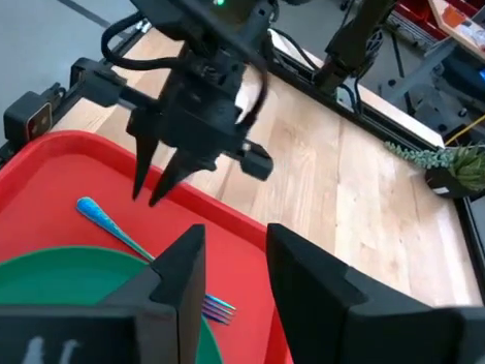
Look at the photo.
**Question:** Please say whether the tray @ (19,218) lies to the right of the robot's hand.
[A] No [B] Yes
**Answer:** [A] No

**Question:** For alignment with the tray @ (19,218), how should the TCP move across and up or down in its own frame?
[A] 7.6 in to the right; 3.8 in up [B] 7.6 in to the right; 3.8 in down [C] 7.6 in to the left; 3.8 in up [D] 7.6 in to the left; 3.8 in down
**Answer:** [D] 7.6 in to the left; 3.8 in down

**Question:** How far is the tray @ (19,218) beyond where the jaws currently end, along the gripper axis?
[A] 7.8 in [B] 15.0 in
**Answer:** [A] 7.8 in

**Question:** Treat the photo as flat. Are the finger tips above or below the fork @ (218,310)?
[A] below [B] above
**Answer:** [B] above

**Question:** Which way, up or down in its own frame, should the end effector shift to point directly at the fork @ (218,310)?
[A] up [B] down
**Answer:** [B] down

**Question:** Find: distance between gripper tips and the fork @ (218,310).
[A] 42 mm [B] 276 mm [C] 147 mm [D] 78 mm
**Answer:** [B] 276 mm

